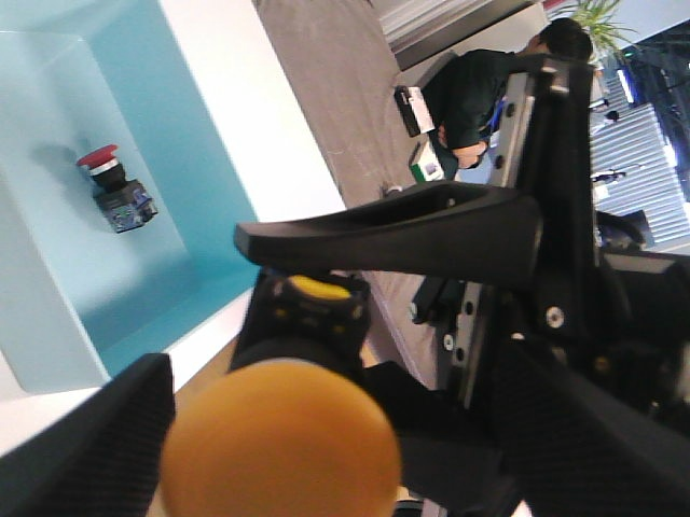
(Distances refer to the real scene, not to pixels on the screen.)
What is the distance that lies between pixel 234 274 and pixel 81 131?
0.20 metres

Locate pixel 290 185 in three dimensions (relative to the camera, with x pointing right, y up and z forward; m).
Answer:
(-0.086, 0.076, 0.825)

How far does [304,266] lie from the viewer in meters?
0.14

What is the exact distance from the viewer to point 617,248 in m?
0.16

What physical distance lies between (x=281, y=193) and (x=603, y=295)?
675mm

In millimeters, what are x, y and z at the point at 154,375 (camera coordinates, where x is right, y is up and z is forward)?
(-36, -26, 99)

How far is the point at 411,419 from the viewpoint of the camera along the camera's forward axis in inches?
5.46

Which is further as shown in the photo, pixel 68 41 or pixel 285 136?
pixel 285 136

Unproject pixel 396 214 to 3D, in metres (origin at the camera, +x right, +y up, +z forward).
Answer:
(0.016, 0.006, 0.164)

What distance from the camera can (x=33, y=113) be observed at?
47.2cm

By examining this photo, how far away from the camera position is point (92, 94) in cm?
53.5

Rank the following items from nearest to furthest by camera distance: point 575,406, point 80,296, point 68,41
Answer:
point 575,406, point 80,296, point 68,41

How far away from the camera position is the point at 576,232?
0.14 meters

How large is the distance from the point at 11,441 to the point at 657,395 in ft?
1.37

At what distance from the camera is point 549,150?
0.15 meters

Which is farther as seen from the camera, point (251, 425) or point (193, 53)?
point (193, 53)

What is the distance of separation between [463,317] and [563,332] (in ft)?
0.10

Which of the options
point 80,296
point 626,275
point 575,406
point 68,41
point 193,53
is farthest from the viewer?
point 193,53

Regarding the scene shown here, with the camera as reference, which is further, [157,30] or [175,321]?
[157,30]

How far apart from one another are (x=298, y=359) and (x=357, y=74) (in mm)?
1197

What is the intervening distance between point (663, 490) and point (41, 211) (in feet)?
1.60

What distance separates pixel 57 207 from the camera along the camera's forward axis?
18.35 inches

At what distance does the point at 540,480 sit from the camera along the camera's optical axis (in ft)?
0.30
